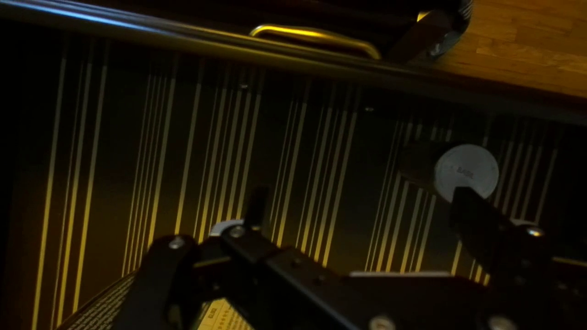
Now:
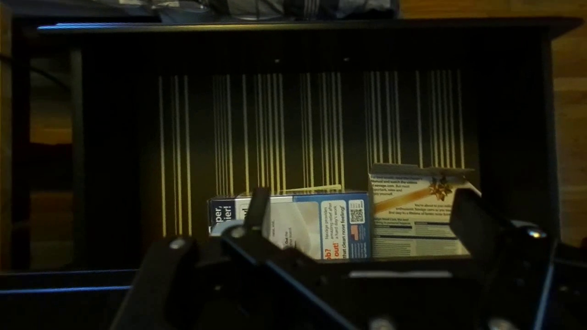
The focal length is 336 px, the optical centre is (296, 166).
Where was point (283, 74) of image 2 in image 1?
[263, 98]
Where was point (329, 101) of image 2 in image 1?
[329, 155]
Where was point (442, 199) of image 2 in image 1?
out of view
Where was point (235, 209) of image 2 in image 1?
out of view
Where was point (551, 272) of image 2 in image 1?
on the gripper
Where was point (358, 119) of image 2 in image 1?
[369, 194]
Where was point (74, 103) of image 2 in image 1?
out of view
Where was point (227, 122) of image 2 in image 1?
[159, 155]
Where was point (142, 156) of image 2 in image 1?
[18, 182]
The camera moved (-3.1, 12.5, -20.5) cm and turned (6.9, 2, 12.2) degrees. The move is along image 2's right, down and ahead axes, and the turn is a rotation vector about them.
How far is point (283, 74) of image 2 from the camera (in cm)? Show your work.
Same point in image 1: (263, 98)
Lens distortion: small
Without the rotation = (263, 98) rotated by (-6.9, -2, -12.2) degrees = (243, 148)
Shift in y = 148 - 74 = 74 px
Pixels from centre = 148 - 166 = -18 px
Depth = (focal length * move down - pixels from centre * move ahead) / shift = (336 * 12.5 - (-18) * (-20.5)) / 74 = (4200 - 369) / 74 = 3831 / 74 = 51.8 cm
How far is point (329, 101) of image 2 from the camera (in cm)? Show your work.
Same point in image 1: (329, 155)
Lens distortion: small
Without the rotation = (329, 155) rotated by (-6.9, -2, -12.2) degrees = (319, 190)
Shift in y = 190 - 101 = 89 px
Pixels from centre = 190 - 166 = 24 px
Depth = (focal length * move down - pixels from centre * move ahead) / shift = (336 * 12.5 - 24 * (-20.5)) / 89 = (4200 - (-492)) / 89 = 4692 / 89 = 52.7 cm
